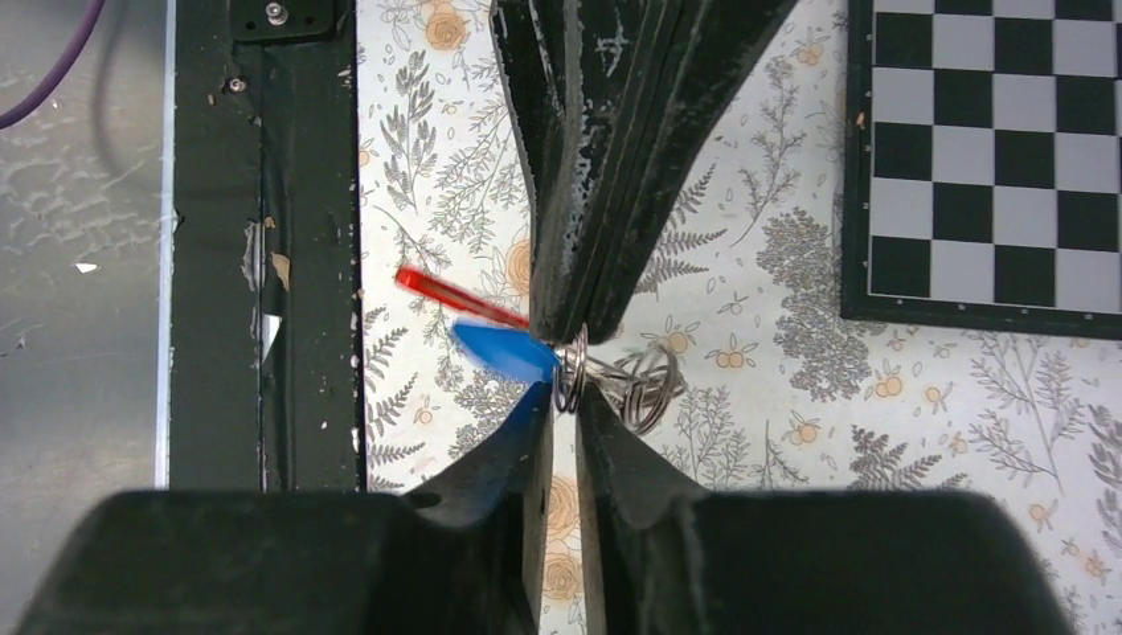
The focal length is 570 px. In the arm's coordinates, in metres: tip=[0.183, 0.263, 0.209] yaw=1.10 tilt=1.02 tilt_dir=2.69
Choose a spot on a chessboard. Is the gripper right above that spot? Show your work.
Chessboard: pixel (983, 228)
Where the gripper would land: (579, 402)
Gap right in the image ≈ 0.239 m
Gap up in the image ≈ 0.100 m
Image right, in the arm's axes = (cos(yaw), sin(yaw)) = (cos(1.10), sin(1.10)) = (0.454, 0.891)
Image up, in the arm's axes = (-sin(yaw), cos(yaw)) = (-0.891, 0.454)
Move = gap right × image right + gap up × image up = 0.239 × (0.454, 0.891) + 0.100 × (-0.891, 0.454) = (0.019, 0.258) m
Goal = tip + move = (0.183, 0.263) + (0.019, 0.258) = (0.202, 0.521) m
Distance to move = √(0.019² + 0.258²) = 0.259 m
Lined up (within 0.02 m)? 0.259 ≥ 0.02, so no
